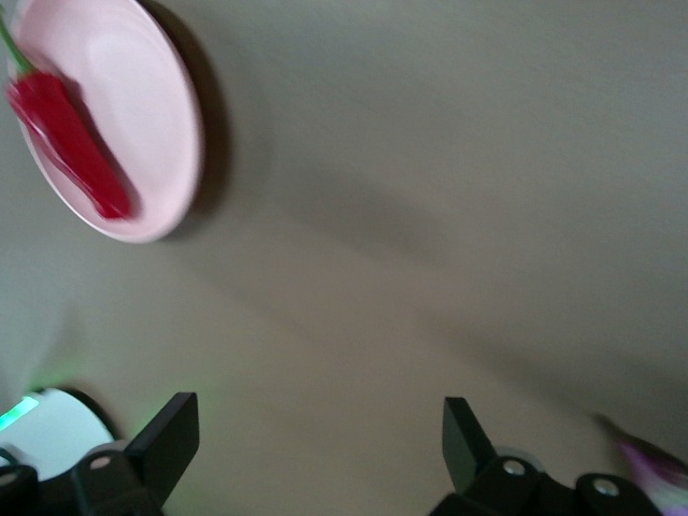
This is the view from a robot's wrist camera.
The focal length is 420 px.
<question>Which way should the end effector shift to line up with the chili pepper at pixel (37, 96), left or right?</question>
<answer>left</answer>
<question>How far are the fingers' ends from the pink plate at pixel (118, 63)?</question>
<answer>319 millimeters</answer>
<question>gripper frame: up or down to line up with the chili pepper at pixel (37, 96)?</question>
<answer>up</answer>
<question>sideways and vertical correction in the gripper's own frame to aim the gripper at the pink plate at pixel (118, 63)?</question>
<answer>left by 169 millimeters / up by 203 millimeters</answer>
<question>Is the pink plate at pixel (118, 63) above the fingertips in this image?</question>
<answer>yes</answer>
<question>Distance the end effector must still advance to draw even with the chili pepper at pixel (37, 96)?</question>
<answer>183 millimeters</answer>
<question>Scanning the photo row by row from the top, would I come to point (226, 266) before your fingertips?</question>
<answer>yes</answer>
